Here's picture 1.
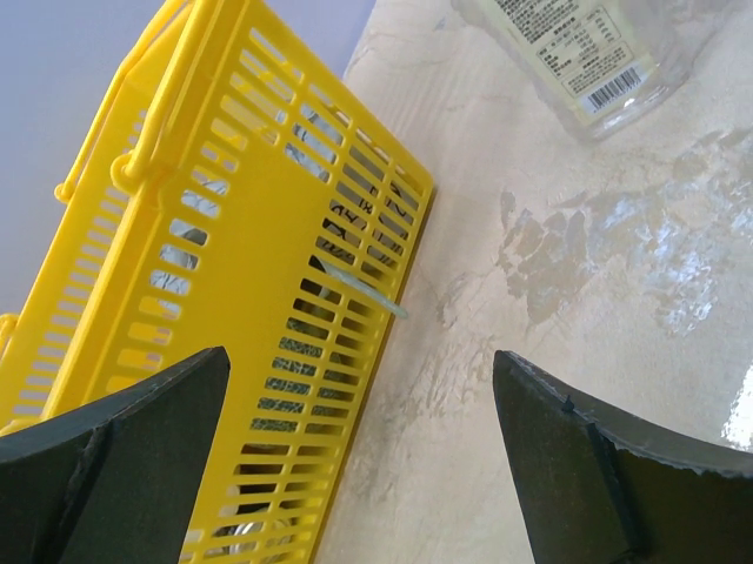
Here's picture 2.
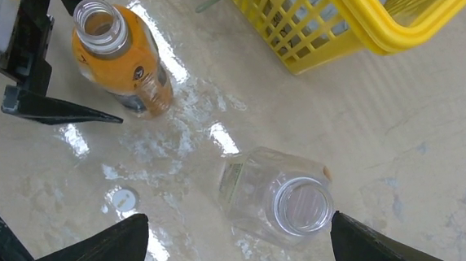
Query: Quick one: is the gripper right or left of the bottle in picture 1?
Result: Left.
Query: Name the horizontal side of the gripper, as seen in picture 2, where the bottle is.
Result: Left.
